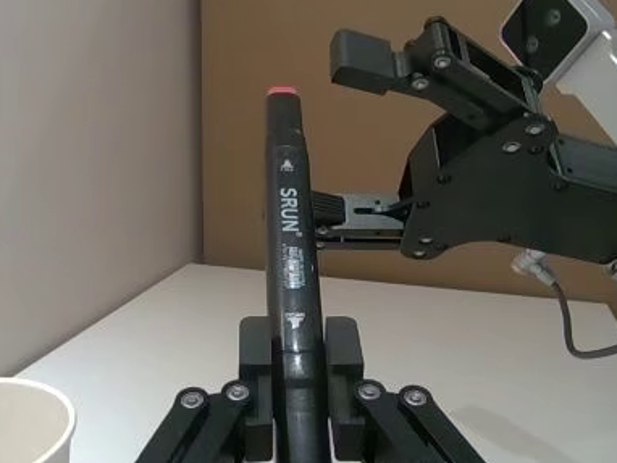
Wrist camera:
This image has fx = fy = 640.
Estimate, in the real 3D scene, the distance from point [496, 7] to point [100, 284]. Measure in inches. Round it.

They're about 20 inches apart.

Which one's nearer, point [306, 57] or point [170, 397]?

Point [170, 397], by the look of it.

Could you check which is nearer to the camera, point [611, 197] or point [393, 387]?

Point [611, 197] is closer.

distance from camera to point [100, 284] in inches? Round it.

26 inches, roughly.

